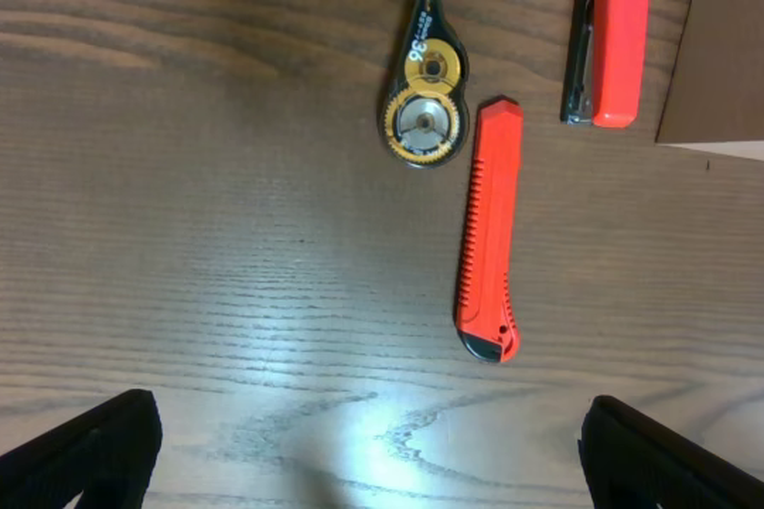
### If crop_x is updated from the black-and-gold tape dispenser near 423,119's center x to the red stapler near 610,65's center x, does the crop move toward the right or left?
Right

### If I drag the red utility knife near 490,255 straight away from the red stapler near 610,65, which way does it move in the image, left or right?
Left

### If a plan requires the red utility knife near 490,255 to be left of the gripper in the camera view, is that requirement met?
No

